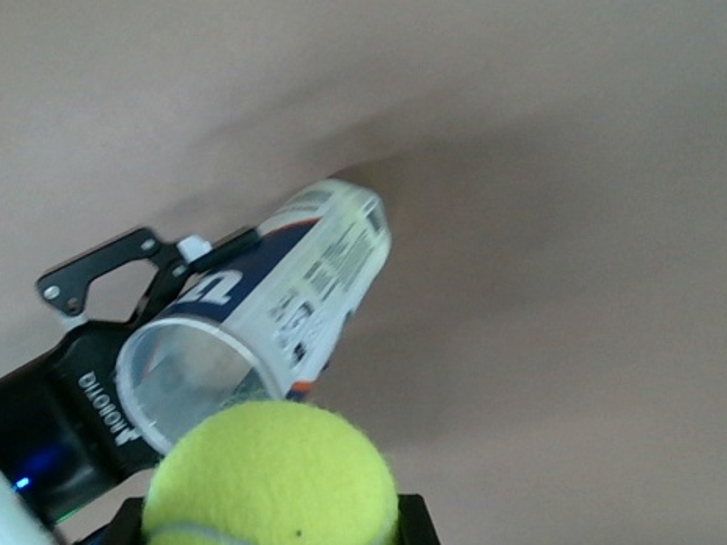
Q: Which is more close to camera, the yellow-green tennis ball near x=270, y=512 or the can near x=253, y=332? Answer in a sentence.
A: The yellow-green tennis ball is in front.
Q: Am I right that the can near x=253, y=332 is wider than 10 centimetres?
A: No
